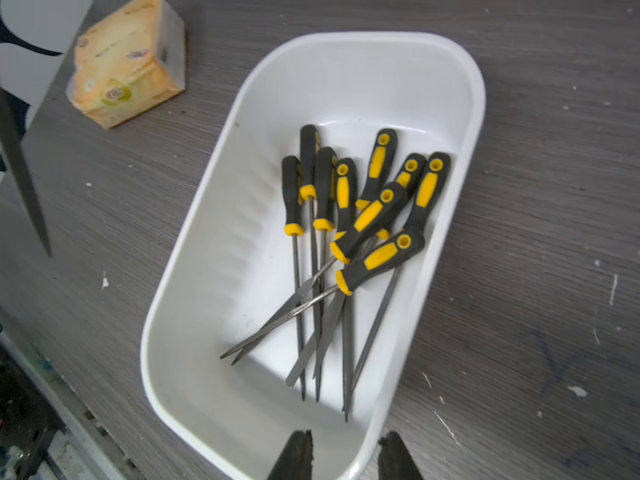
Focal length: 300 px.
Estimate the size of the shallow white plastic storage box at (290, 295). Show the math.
Physical size ≈ 24.3 cm
Edges: (230, 476), (378, 32)
Apparent size = sqrt((378 - 230)^2 + (476 - 32)^2) = 468 px
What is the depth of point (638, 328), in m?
0.159
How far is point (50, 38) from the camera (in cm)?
48.0
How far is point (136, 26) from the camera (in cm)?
32.2
